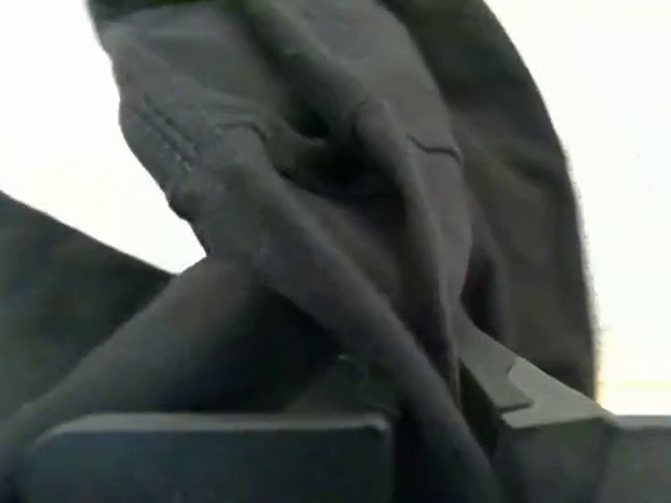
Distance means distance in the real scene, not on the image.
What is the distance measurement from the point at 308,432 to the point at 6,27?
0.233 meters

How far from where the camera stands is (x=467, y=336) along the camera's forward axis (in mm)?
83

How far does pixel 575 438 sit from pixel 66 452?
0.044 m

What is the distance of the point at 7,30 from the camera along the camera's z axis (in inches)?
7.64

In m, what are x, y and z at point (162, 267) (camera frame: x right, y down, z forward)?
(-0.061, 0.006, 0.166)

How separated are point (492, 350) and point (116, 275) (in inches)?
5.08

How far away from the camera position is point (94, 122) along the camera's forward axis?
7.31 inches

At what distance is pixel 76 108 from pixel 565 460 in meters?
0.206

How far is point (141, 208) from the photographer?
0.174 meters

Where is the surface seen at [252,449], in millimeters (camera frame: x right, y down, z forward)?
(-6, 15, 34)

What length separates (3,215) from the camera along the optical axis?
0.158 metres

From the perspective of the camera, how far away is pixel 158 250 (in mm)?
168

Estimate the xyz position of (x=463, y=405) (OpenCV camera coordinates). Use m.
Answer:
(0.021, 0.025, 0.071)

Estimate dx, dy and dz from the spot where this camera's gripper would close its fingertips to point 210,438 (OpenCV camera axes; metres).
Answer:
(-0.028, -0.005, -0.074)

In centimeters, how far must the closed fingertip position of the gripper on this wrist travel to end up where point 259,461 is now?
7.8

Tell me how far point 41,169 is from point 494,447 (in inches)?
7.00

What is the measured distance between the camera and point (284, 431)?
0.034m

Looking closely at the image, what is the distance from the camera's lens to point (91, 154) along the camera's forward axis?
17.9 cm

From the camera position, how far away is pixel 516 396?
6.1cm

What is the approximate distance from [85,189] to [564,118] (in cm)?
19.4
